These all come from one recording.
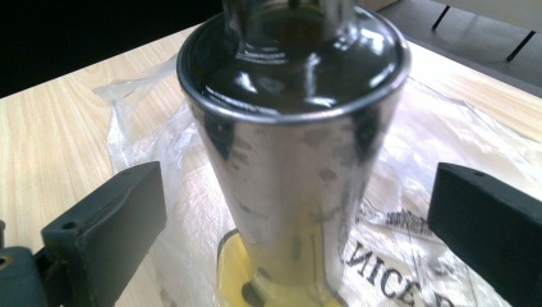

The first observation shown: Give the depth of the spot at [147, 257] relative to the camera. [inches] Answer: I'd say 7.8 inches.
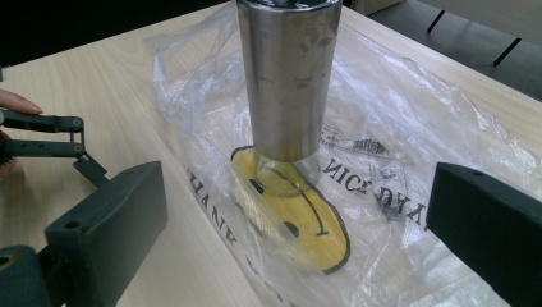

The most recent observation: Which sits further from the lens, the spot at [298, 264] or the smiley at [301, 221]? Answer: The smiley at [301, 221] lies farther out.
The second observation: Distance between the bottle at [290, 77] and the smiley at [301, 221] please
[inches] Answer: Best guess: 4.9 inches.
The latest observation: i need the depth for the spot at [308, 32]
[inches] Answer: Maybe 5.3 inches.
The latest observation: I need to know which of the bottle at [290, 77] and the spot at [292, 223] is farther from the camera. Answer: It's the spot at [292, 223].
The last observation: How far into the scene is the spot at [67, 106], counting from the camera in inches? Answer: 13.2 inches or so.
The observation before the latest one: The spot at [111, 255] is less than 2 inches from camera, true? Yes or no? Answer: no
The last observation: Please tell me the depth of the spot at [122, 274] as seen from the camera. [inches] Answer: Depth: 2.7 inches.
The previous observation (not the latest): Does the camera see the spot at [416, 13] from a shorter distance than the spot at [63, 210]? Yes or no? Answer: no
